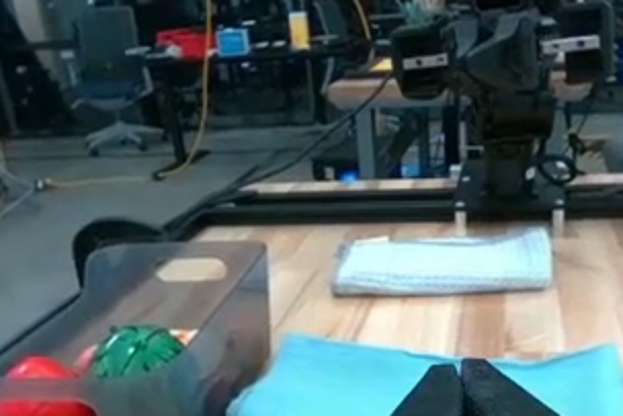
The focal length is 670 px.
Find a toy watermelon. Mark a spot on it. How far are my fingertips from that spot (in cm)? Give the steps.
Where the fingertips would meet: pixel (455, 391), depth ~ 11.0 cm
Toy watermelon: pixel (138, 347), depth ~ 38.1 cm
Forward = object depth - fingertip depth = 38.1 - 11.0 = 27.1 cm
Right of the fingertips ~ -15.7 cm
Down from the fingertips ~ 2.3 cm
Straight-line distance = sqrt(forward**2 + right**2 + down**2) = sqrt(27.1**2 + (-15.7)**2 + 2.3**2) = 31.4 cm
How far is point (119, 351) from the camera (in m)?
0.380
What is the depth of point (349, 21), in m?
4.014
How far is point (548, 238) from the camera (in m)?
0.639
